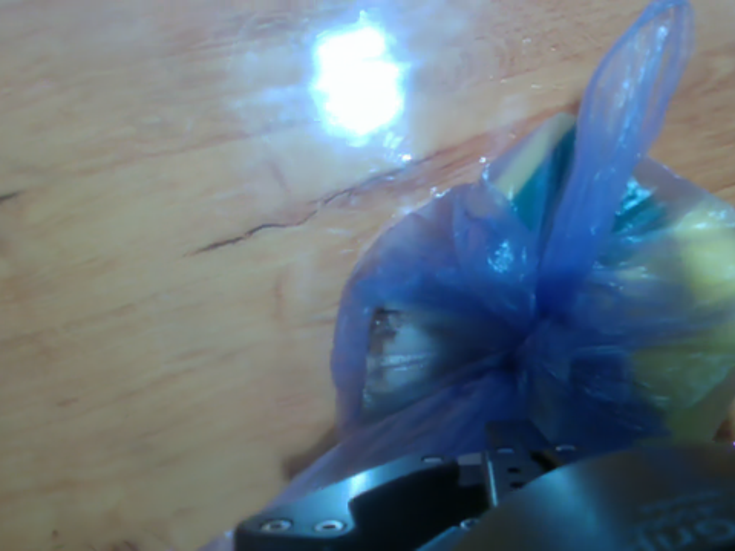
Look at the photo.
distance camera to pixel (253, 169) (metres) = 0.414
distance camera to pixel (135, 193) (metres) = 0.417
distance camera to pixel (542, 61) (metres) = 0.402
distance camera to pixel (103, 306) (metres) = 0.427
